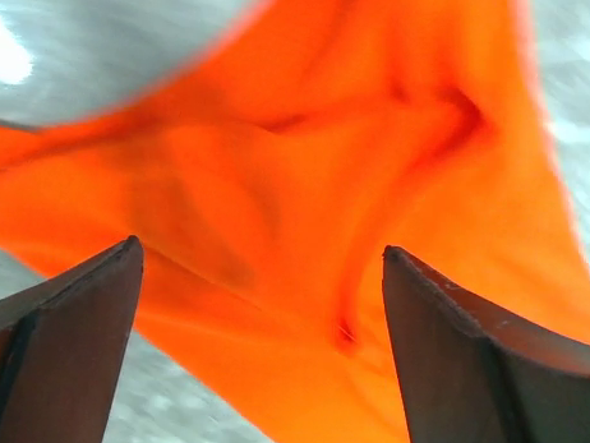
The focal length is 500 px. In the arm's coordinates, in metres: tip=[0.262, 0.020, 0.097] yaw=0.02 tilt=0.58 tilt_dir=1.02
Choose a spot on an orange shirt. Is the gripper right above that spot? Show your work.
Orange shirt: at (363, 120)
Going straight down, the gripper lands at: (206, 166)
Offset right in the image ≈ 0.073 m
Offset up in the image ≈ 0.017 m
Image right, in the arm's axes = (cos(yaw), sin(yaw)) = (cos(0.02), sin(0.02)) = (1.000, 0.020)
Image up, in the arm's axes = (-sin(yaw), cos(yaw)) = (-0.020, 1.000)
Move = offset right · image right + offset up · image up = 0.073 · (1.000, 0.020) + 0.017 · (-0.020, 1.000) = (0.073, 0.018) m
Goal = tip + move = (0.262, 0.020) + (0.073, 0.018) = (0.335, 0.038) m
Length of the move = √(0.073² + 0.018²) = 0.075 m
Lined up (within 0.02 m)? 0.075 ≥ 0.02, so no
